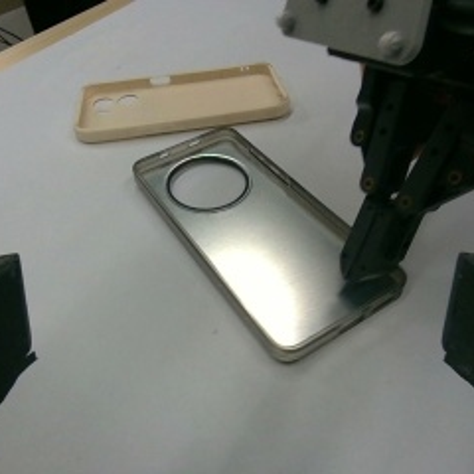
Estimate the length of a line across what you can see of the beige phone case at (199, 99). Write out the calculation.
True span ≈ 17.1 cm
Endpoints: (77, 115), (283, 89)
Span in pixels = √((283 - 77)² + (115 - 89)²) = 208 px
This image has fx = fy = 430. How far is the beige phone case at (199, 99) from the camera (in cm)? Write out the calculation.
Distance = focal length × true span / span in pixels = 430 × 17.1 / 208 = 35.4 cm
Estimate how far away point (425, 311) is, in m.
0.206
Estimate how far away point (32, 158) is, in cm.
32.4
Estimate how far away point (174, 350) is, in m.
0.202
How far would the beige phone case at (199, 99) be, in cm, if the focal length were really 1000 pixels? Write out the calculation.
Distance = focal length × true span / span in pixels = 1000 × 17.1 / 208 = 82.2 cm
